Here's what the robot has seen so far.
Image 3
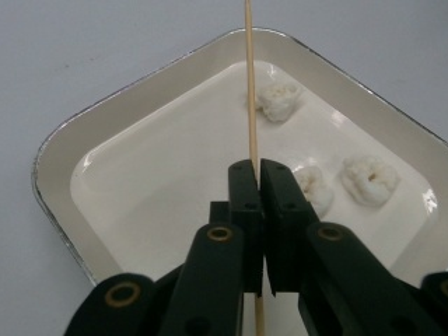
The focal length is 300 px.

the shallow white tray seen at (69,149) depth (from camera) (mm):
137
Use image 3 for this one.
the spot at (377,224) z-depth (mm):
136
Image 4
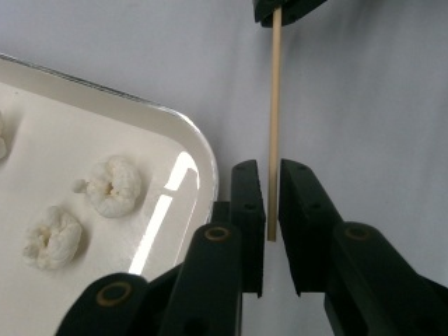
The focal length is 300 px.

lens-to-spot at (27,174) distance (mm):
133
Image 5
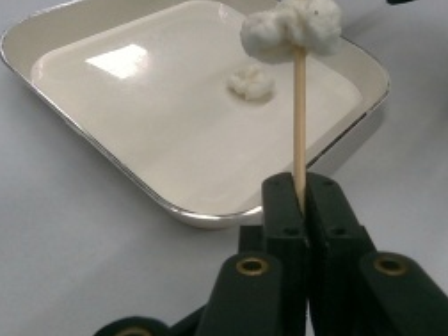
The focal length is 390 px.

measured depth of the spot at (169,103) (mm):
192
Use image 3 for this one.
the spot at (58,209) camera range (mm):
119
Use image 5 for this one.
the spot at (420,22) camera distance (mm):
289
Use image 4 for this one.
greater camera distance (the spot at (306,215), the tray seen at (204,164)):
tray seen at (204,164)
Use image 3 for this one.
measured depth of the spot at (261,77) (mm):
178
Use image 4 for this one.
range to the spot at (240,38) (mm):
138
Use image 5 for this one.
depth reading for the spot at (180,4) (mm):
252
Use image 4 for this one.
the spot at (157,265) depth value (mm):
127
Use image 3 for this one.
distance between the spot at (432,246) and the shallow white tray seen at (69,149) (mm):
164
